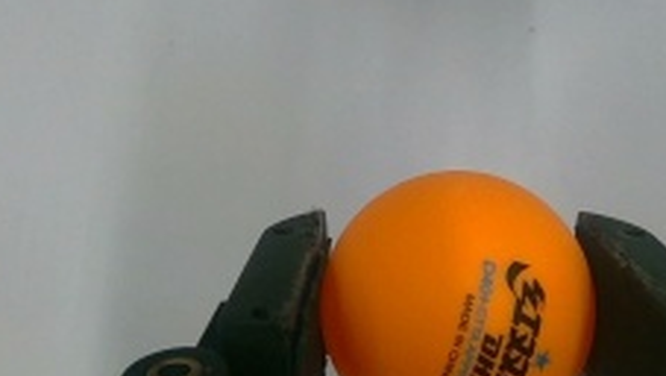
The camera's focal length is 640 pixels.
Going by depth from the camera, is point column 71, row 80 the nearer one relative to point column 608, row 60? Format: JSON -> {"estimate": false}
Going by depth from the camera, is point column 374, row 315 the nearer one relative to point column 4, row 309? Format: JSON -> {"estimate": true}
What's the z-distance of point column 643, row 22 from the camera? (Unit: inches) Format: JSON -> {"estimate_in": 8.6}
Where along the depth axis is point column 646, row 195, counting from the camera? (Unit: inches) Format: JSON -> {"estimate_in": 7.9}
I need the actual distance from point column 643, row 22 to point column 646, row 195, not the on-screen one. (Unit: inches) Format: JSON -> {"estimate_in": 2.5}
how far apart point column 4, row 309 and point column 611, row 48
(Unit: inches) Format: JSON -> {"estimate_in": 9.2}
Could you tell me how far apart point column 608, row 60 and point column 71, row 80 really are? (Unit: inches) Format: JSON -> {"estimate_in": 8.0}
